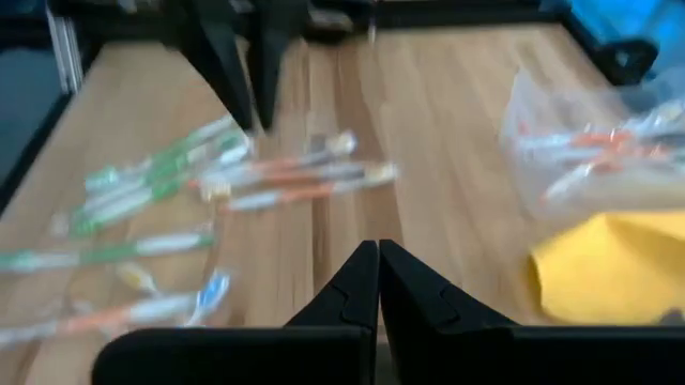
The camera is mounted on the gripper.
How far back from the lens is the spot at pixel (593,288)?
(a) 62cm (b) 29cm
(b) 29cm
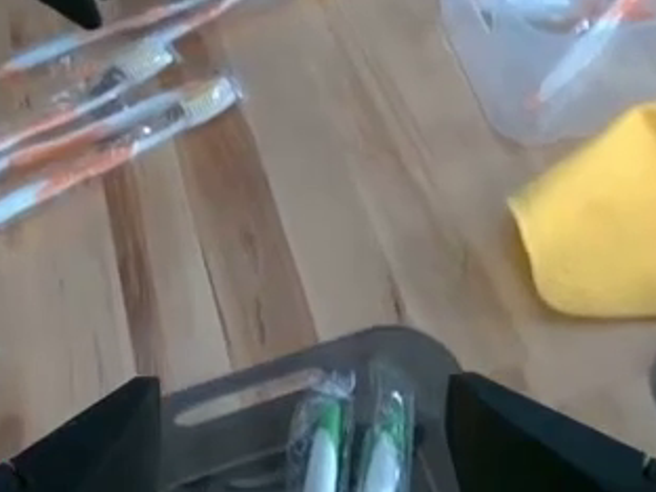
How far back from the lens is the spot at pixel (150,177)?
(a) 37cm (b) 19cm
(a) 37cm
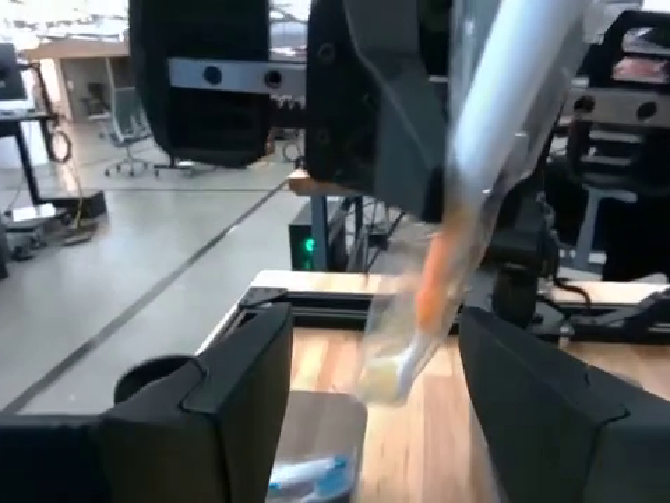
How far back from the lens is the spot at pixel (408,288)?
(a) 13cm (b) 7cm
(a) 13cm
